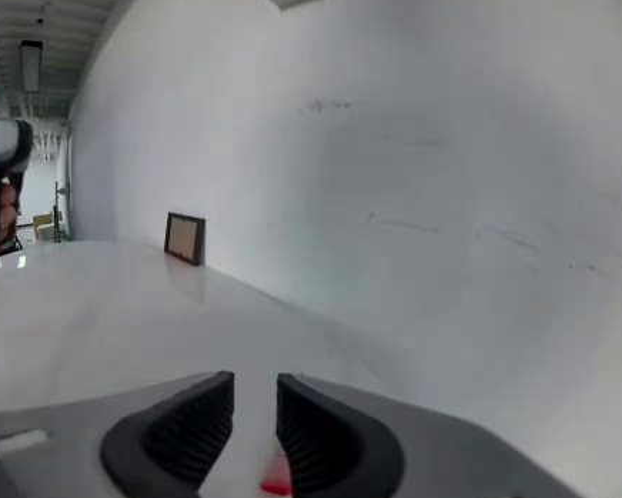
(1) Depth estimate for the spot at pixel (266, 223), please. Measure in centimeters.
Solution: 38.3 centimeters
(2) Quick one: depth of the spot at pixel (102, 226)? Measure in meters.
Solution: 0.990 meters
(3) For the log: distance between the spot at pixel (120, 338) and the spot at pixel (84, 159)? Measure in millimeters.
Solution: 2154 millimeters
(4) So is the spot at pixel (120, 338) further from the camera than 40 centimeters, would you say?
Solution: no
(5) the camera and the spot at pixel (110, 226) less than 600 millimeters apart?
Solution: no
